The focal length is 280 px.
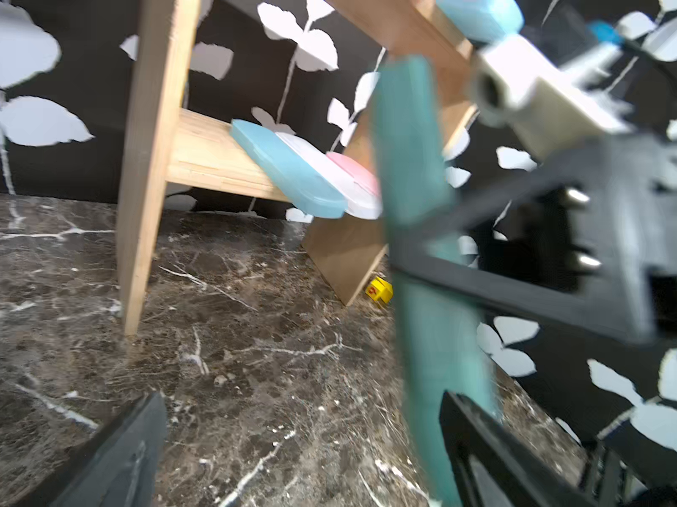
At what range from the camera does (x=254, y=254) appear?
56.9 centimetres

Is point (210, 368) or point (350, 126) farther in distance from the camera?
point (350, 126)

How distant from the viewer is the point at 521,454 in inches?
2.93

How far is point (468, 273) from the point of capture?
10.9 centimetres

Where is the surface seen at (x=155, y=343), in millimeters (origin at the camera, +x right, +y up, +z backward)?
(-226, -104, -329)

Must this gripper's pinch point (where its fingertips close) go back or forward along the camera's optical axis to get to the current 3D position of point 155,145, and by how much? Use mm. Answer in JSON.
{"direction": "forward", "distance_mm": 124}

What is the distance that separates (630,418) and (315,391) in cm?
65.9

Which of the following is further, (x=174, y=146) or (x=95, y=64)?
(x=95, y=64)

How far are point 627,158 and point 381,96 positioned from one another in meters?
0.093

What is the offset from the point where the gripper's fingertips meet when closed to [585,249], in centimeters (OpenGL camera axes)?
(8.8, 5.0, -0.4)

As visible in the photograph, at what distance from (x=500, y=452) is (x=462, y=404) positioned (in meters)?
0.017

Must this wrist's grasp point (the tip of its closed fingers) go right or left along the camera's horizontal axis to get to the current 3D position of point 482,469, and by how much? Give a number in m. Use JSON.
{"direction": "right", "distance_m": 0.051}

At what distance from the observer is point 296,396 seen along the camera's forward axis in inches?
14.75

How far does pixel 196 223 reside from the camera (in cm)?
55.6

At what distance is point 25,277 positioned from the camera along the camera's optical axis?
30.5cm

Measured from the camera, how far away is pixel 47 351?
26.5 cm

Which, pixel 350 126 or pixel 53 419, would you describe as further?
pixel 350 126

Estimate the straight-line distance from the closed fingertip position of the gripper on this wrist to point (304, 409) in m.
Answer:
0.306

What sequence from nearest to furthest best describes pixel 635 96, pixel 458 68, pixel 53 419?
1. pixel 53 419
2. pixel 458 68
3. pixel 635 96

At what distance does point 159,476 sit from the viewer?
9.59 inches

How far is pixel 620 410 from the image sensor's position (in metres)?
0.647

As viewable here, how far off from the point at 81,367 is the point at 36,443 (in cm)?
6.9

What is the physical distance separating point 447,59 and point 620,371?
2.201ft

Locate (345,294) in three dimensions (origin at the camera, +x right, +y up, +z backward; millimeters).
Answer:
(11, -77, -582)

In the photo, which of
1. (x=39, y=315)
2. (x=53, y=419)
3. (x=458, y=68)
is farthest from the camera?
(x=458, y=68)

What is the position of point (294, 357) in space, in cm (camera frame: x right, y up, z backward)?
(-6.8, -14.4, -42.3)

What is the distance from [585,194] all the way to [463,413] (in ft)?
0.249
